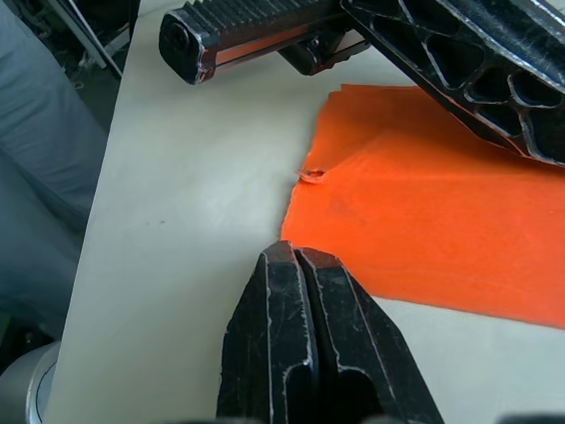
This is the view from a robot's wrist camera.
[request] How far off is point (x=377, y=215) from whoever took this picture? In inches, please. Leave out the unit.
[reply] 4.2
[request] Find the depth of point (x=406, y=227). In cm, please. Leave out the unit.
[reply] 10.2
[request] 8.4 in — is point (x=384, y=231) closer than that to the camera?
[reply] Yes
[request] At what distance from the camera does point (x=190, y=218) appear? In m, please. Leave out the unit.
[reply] 0.123
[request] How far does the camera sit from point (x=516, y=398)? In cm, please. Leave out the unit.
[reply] 8.1
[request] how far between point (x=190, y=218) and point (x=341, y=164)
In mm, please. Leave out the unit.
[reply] 50
